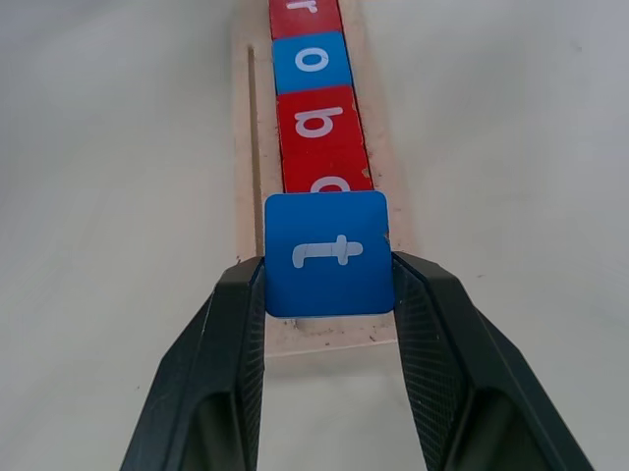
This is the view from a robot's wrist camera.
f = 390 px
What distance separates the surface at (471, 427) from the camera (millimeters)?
The depth is 60 mm.
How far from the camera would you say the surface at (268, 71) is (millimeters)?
159 mm or so.
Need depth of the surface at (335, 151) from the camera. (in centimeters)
I'd say 13.4 cm.
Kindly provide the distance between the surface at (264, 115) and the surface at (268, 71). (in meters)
I get 0.022 m.
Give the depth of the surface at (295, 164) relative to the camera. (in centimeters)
13.4 cm or so.
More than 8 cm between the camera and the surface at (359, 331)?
Yep
